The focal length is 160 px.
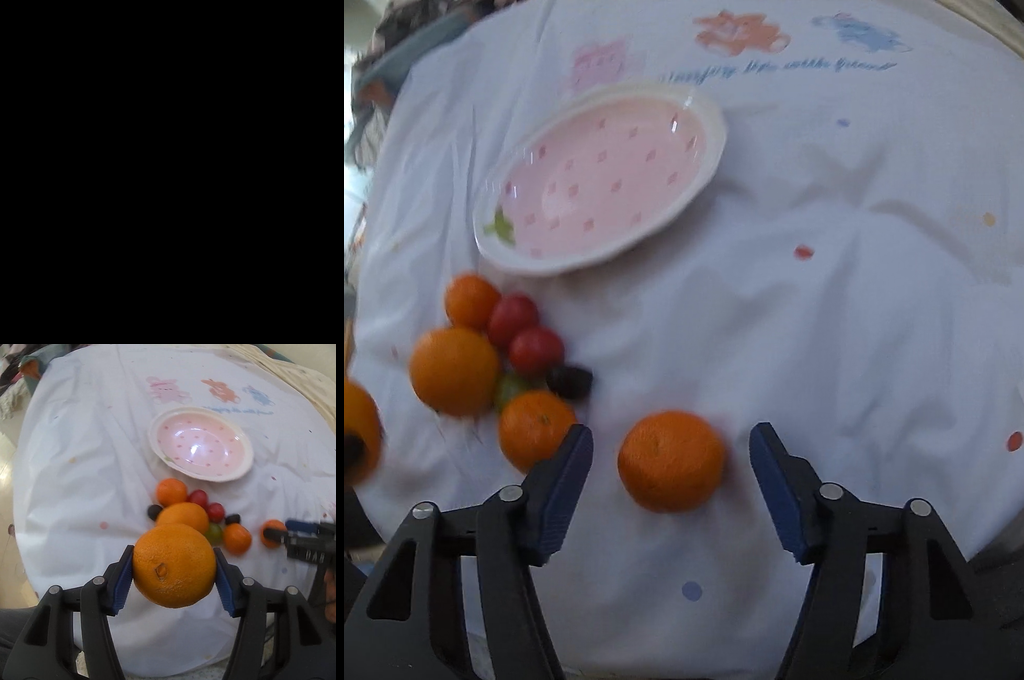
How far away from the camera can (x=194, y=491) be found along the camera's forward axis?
229 mm

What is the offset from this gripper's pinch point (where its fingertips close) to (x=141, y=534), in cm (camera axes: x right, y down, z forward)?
(-3.9, -0.3, 7.3)

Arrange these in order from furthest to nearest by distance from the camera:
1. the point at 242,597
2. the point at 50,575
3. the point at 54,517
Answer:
the point at 54,517 → the point at 50,575 → the point at 242,597

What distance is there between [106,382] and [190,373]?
0.274m

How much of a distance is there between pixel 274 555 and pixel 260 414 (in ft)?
1.283

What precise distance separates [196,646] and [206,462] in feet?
0.956

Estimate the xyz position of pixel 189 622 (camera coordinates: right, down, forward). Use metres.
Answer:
(0.025, 0.135, 0.158)

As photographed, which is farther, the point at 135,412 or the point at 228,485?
the point at 135,412

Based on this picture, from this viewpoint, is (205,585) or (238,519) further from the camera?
(238,519)

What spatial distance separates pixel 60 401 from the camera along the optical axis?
26.3cm

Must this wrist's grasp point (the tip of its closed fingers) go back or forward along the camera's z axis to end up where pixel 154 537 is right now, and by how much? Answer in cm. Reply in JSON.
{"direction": "back", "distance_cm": 3.0}

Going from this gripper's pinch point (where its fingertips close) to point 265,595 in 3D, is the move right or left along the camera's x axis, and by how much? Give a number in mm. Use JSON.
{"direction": "right", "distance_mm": 43}

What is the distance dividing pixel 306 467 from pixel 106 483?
0.472 m

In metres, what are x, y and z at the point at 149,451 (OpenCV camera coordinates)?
(-0.032, -0.104, 0.258)

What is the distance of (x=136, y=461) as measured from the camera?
243mm

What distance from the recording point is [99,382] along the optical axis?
0.308m

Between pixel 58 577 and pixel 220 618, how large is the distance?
0.710 feet

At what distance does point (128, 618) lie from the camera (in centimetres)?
15.5

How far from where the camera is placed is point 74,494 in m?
0.203

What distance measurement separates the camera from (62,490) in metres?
0.201

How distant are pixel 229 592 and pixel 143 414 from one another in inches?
13.57

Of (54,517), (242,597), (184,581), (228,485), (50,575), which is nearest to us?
(242,597)

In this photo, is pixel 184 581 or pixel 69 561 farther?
pixel 69 561

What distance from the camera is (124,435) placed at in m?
0.259

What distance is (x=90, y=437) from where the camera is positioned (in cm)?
23.9

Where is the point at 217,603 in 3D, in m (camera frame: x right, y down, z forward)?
(0.062, 0.117, 0.172)

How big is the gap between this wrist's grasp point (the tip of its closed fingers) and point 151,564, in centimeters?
4.1
